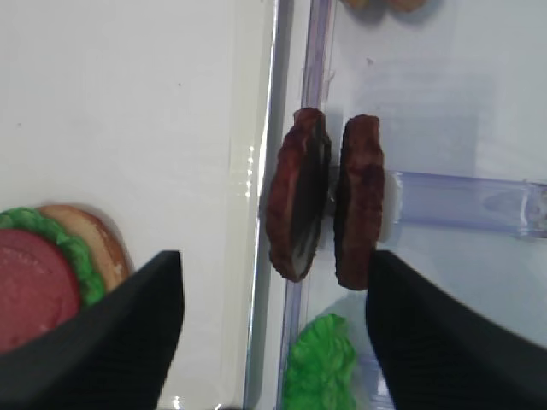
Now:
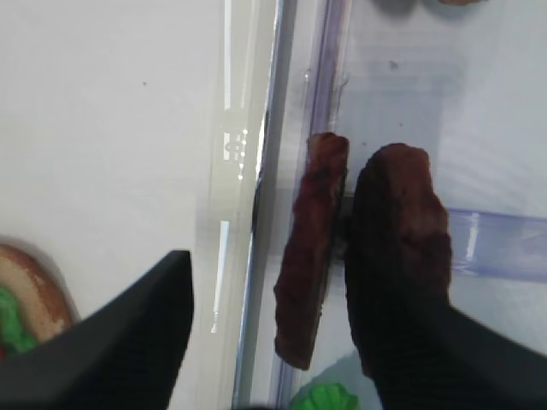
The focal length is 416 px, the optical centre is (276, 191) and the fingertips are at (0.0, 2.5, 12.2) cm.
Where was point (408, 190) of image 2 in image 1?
[357, 141]
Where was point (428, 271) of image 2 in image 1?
[366, 189]
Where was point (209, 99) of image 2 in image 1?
[229, 93]
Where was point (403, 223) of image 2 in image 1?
[351, 160]
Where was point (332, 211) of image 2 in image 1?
[303, 155]
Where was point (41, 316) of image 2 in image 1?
[105, 259]
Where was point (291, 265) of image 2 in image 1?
[274, 190]
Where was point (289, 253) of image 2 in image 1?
[273, 183]
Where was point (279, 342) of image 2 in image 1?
[271, 253]
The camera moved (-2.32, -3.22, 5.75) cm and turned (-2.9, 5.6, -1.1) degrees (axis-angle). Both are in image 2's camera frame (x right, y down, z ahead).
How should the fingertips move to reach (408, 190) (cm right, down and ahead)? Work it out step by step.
Match in image 1: (357, 141)
Lens distortion: small
Without the rotation = (357, 141) rotated by (2.9, -5.6, 1.1) degrees = (317, 122)
Shift in x = 317 - 408 = -91 px
Pixels from centre = 317 - 276 = 41 px
Depth = (focal length * move right - pixels from centre * move ahead) / shift = (416 * (-2.32) - 41 * 5.75) / (-91) = (-965.12 - 235.75) / (-91) = -1200.87 / (-91) = 13.2 cm
Right of the camera = (x - centre x) * depth / focal length = (408 - 276) * 13.2 / 416 = 4.2 cm
Down from the camera = (y - centre y) * depth / focal length = (190 - 191) * 13.2 / 416 = 0.0 cm
From the fingertips = (right, down, depth) - fingertips = (4.2, 0.0, 13.2) - (0.0, 2.5, 12.2) = (4.2, -2.5, 1.0) cm
Between the fingers? no
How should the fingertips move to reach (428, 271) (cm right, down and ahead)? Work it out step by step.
Match in image 1: (366, 189)
Lens distortion: small
Without the rotation = (366, 189) rotated by (2.9, -5.6, 1.1) degrees = (325, 169)
Shift in x = 325 - 428 = -103 px
Pixels from centre = 325 - 276 = 49 px
Depth = (focal length * move right - pixels from centre * move ahead) / shift = (416 * (-2.32) - 49 * 5.75) / (-103) = (-965.12 - 281.75) / (-103) = -1246.87 / (-103) = 12.1 cm
Right of the camera = (x - centre x) * depth / focal length = (428 - 276) * 12.1 / 416 = 4.4 cm
Down from the camera = (y - centre y) * depth / focal length = (271 - 191) * 12.1 / 416 = 2.3 cm
From the fingertips = (right, down, depth) - fingertips = (4.4, 2.3, 12.1) - (0.0, 2.5, 12.2) = (4.4, -0.2, -0.1) cm
Between the fingers? maybe
